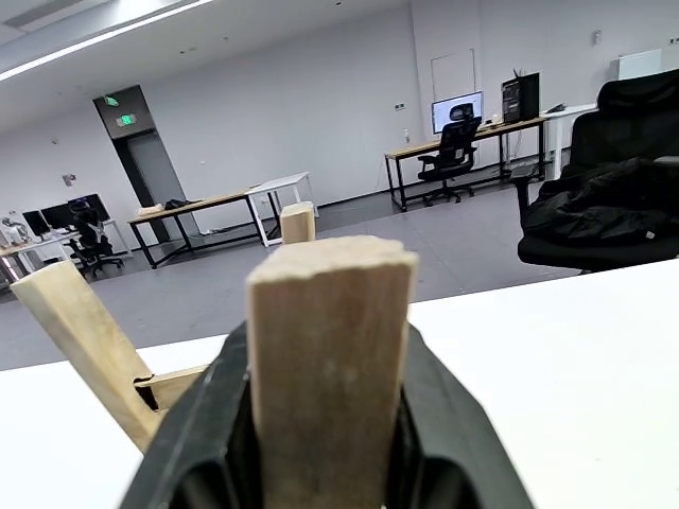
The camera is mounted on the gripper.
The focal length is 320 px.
Between the surface at [137, 479] and the surface at [620, 446], which is nearer the lens?
The surface at [137, 479]
Between the surface at [672, 375] and the surface at [293, 474], which is nearer the lens?
The surface at [293, 474]
Between the surface at [273, 474] and the surface at [659, 366], which is nearer the lens?
The surface at [273, 474]
Measure the surface at [672, 375] to the surface at [152, 381], straight line. Spell it out.
Forty-one centimetres
From the camera, how far is the surface at [152, 381]? Spell it out.
Twenty centimetres
